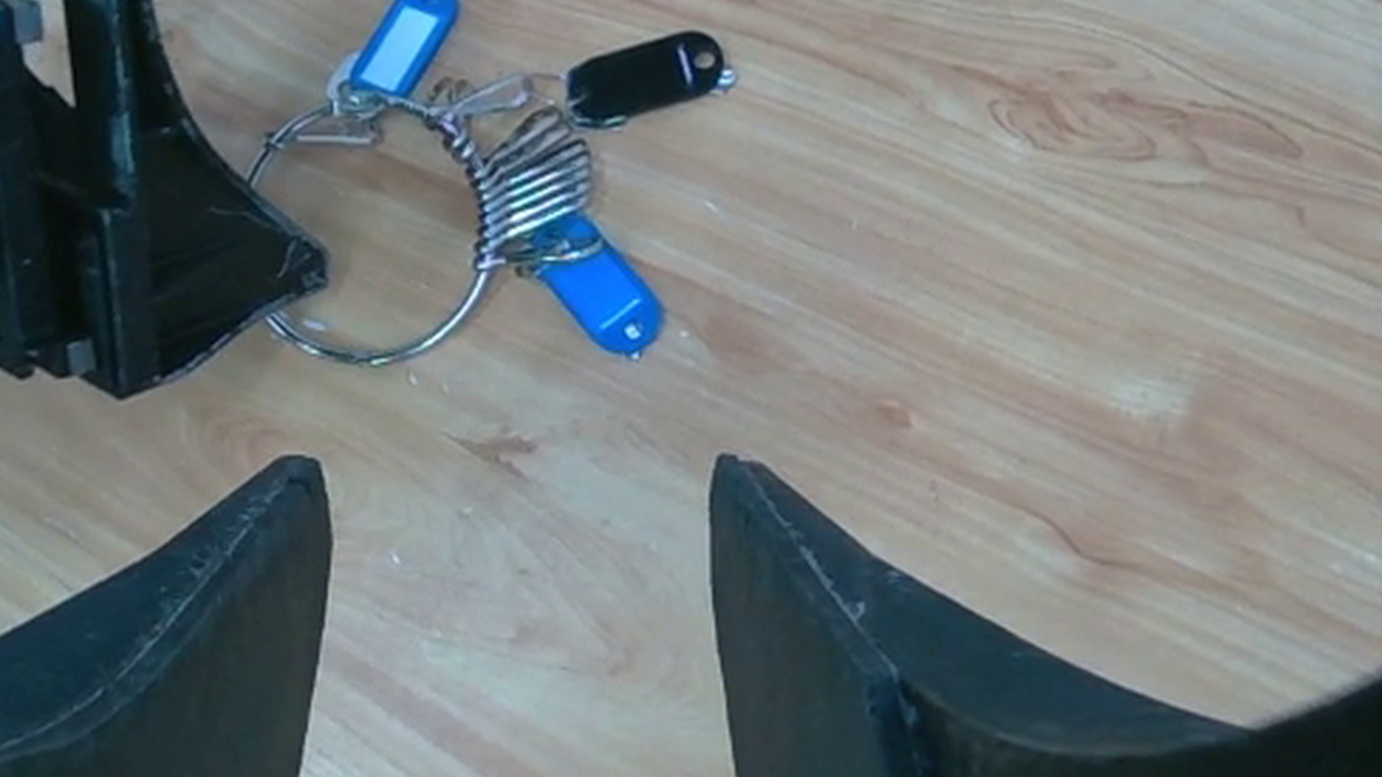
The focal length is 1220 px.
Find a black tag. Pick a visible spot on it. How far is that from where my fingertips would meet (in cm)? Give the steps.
Where the fingertips would meet: pixel (470, 484), depth ≈ 14.9 cm
Black tag: pixel (659, 74), depth ≈ 37.6 cm
Forward = object depth - fingertip depth = 37.6 - 14.9 = 22.7 cm
Right of the fingertips ≈ 5.0 cm
Down from the fingertips ≈ -9.9 cm
Total distance = √(forward² + right² + down²) = √(22.7² + 5.0² + (-9.9)²) = 25.3 cm
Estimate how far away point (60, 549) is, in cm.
37.9
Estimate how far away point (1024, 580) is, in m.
0.318
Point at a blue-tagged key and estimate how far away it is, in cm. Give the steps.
Location: (603, 289)
Edge pixels: (545, 226), (648, 342)
Size in pixels = √((648 - 545)² + (342 - 226)²) = 155 px
Physical size ≈ 4.7 cm
Depth = focal length · physical size / size in pixels = 1220 · 4.7 / 155 = 37.0 cm
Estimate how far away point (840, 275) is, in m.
0.352
